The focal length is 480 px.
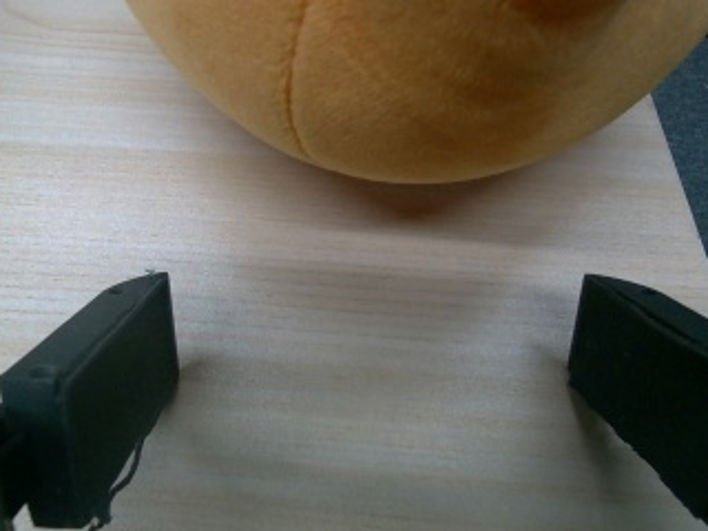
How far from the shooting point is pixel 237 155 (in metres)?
0.13

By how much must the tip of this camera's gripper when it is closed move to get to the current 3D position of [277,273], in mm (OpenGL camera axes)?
(-22, 5, -3)

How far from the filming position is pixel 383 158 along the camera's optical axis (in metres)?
0.09

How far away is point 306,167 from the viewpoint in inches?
5.14

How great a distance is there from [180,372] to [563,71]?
3.60 inches

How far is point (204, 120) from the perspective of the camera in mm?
138

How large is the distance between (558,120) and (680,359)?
0.137 ft

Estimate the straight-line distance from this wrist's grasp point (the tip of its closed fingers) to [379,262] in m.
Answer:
0.009

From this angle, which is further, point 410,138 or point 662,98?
point 662,98

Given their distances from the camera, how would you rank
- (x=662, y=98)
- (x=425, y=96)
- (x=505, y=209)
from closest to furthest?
(x=425, y=96), (x=505, y=209), (x=662, y=98)

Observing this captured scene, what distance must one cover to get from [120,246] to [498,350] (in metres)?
0.09

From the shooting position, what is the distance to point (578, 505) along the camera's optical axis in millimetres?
95

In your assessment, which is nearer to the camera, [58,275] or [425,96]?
[425,96]

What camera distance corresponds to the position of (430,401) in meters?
0.10

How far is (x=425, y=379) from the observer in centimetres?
10.5

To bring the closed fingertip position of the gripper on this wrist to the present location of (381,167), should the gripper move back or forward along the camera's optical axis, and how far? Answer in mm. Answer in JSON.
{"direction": "back", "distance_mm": 24}

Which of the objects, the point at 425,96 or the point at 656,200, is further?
the point at 656,200

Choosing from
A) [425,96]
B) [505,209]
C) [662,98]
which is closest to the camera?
[425,96]

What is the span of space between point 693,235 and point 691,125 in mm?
1133

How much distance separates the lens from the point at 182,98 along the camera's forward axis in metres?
0.14

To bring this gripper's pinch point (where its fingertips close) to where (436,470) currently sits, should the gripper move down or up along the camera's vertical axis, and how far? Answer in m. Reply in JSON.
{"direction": "down", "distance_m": 0.034}

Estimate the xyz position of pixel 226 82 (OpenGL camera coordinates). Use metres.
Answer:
(-0.022, 0.032, -0.082)

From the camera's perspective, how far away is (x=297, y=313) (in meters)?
0.11

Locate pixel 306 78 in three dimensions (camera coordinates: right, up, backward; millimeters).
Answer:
(-7, 28, -72)

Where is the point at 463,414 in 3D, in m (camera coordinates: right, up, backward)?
(0.023, -0.031, -0.102)

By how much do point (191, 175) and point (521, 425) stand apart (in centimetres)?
10.1

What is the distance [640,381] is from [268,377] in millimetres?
69
